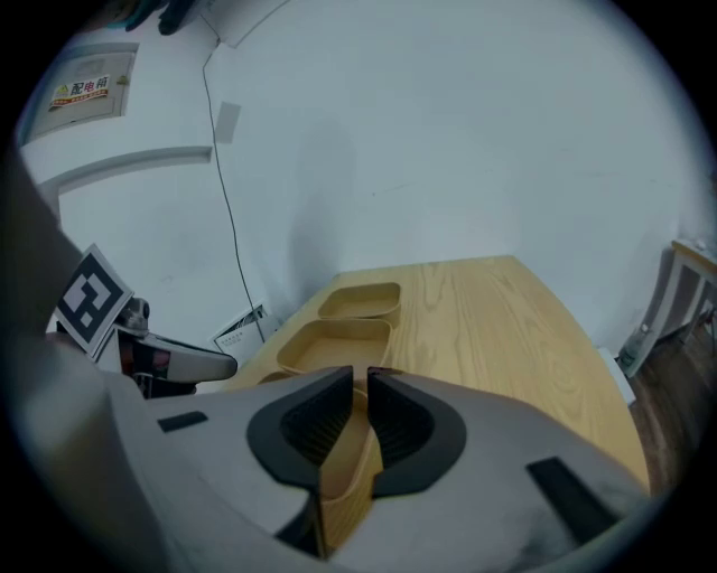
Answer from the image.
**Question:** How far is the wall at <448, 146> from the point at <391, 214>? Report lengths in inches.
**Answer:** Roughly 9.9 in.

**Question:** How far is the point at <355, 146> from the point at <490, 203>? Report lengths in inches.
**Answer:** Roughly 16.5 in.

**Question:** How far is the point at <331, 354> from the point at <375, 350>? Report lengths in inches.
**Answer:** Roughly 3.0 in.

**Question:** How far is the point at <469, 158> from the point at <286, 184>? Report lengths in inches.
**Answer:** Roughly 24.1 in.

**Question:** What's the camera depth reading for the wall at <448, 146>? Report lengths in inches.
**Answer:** Roughly 13.4 in.

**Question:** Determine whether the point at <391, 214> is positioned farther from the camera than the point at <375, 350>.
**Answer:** Yes.

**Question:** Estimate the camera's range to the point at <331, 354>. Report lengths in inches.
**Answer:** Roughly 10.7 in.

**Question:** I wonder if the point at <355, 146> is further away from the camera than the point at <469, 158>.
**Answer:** Yes.

